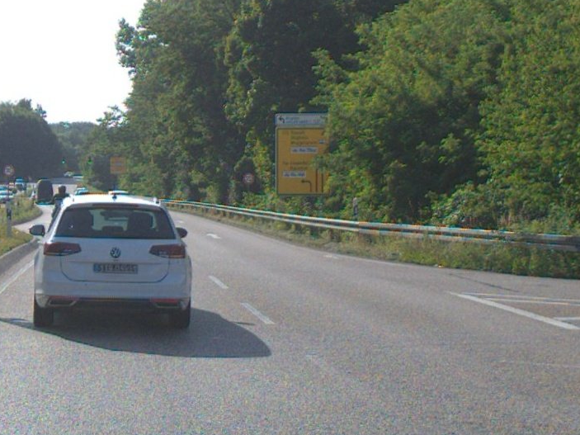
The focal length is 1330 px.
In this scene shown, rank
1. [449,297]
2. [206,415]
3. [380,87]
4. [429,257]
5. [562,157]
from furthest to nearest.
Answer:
1. [380,87]
2. [562,157]
3. [429,257]
4. [449,297]
5. [206,415]

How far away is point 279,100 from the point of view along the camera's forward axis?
233 ft

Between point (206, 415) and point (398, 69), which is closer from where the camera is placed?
point (206, 415)

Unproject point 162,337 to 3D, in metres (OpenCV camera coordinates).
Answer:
(-1.33, 1.19, 13.82)

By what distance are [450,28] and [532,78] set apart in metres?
12.2

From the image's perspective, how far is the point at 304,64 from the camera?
71.4 m

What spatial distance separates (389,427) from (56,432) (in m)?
2.21

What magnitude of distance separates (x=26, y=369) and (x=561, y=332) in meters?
7.00

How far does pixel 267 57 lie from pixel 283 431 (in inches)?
2525

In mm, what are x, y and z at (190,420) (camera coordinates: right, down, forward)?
(-665, 1292, 8911)

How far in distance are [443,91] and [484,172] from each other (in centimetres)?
360

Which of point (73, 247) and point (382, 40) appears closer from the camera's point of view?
point (73, 247)

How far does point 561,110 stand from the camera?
3626 cm

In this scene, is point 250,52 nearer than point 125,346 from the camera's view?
No

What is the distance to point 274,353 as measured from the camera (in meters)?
12.7

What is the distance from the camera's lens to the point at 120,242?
1355 centimetres

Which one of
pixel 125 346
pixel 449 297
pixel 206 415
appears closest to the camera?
pixel 206 415

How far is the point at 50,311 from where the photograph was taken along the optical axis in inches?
551

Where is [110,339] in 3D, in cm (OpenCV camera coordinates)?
(-183, 120, 1361)

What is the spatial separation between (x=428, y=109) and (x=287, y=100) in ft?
78.0

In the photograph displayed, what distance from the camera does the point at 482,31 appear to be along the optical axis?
156ft

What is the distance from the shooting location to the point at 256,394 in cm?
1025

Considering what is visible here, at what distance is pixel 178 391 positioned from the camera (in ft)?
33.5
